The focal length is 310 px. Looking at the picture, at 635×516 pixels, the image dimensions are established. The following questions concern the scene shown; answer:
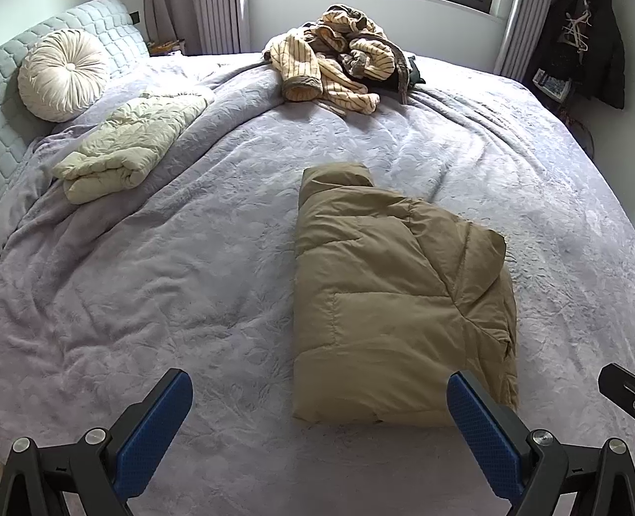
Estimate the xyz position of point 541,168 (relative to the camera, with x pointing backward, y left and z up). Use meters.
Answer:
(-0.711, -0.654, 0.278)

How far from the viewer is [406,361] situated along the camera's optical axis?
283 millimetres

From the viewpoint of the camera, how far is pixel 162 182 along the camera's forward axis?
1.950ft

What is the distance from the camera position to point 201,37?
147.9 centimetres

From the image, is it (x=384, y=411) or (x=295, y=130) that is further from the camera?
(x=295, y=130)

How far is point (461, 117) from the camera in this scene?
2.706 ft

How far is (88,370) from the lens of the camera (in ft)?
1.17

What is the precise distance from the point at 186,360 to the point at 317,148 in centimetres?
53.1

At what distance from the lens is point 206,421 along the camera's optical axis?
33.4 centimetres

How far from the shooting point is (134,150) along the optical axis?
50.4cm

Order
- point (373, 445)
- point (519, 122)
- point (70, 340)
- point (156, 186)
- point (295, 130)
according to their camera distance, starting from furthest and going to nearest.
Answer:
1. point (519, 122)
2. point (295, 130)
3. point (156, 186)
4. point (70, 340)
5. point (373, 445)

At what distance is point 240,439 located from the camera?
321 millimetres

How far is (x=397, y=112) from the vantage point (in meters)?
0.81

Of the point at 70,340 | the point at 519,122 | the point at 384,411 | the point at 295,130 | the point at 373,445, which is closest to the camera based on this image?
the point at 384,411

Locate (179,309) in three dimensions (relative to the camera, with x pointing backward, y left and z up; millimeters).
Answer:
(-436, 212, -76)

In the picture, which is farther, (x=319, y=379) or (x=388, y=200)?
(x=388, y=200)

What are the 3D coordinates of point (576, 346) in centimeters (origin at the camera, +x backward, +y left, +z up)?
(-39.0, -46.1, -14.4)

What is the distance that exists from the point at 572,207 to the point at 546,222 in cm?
17.6

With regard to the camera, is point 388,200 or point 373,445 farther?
point 388,200

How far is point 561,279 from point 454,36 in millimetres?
1749

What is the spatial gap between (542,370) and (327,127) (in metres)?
0.71

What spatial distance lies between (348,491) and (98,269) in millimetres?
546

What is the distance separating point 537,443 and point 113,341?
0.51m
